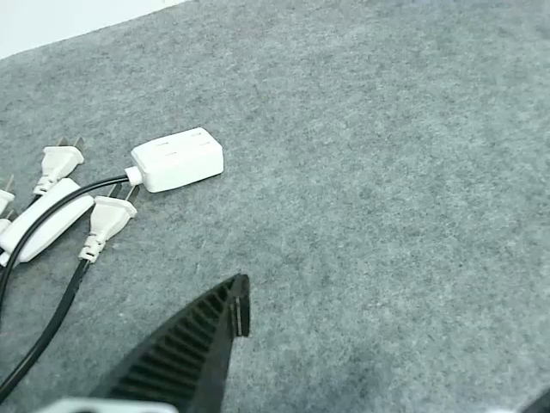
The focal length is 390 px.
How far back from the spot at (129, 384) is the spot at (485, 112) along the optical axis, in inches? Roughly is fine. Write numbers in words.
seven inches

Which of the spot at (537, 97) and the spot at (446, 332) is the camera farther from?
the spot at (537, 97)

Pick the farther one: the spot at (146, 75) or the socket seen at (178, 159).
the spot at (146, 75)

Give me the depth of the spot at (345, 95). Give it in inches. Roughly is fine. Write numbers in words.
eleven inches

